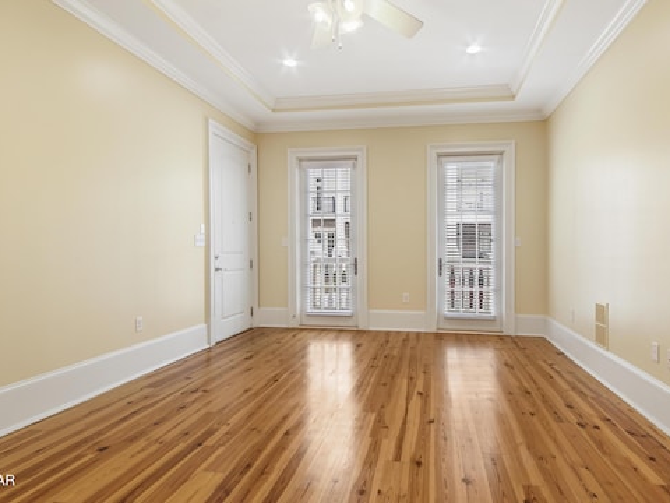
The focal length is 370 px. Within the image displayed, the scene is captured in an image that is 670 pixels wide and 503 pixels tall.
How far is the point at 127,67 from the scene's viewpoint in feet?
10.8

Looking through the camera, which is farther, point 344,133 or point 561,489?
point 344,133

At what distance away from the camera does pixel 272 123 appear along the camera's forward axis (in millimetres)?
5255

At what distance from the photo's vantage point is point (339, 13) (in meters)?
2.48

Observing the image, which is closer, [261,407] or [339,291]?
[261,407]

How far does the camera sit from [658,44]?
6.91 feet

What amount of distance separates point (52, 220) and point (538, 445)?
3298 millimetres

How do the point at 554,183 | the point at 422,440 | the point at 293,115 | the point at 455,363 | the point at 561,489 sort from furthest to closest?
the point at 293,115 > the point at 554,183 > the point at 455,363 > the point at 422,440 > the point at 561,489

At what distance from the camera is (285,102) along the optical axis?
4.78m

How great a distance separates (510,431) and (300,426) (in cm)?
125

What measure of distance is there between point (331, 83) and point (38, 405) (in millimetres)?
3773

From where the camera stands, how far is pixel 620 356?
2562mm

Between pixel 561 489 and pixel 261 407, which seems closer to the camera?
pixel 561 489

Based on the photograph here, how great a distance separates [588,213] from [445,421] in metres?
2.30

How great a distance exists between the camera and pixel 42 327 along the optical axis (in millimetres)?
2646

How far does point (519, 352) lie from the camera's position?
3.75 m

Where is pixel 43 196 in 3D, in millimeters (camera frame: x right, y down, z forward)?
(-1852, -356, 2651)

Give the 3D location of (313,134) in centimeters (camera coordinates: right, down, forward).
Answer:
(-27, -160, 522)

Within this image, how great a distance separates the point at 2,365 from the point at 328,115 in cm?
389

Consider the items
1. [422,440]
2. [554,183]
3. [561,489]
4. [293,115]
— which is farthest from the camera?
[293,115]

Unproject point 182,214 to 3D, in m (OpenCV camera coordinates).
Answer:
(-1.50, -0.37, 3.95)

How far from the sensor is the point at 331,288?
5273 mm

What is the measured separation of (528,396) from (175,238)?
342 cm
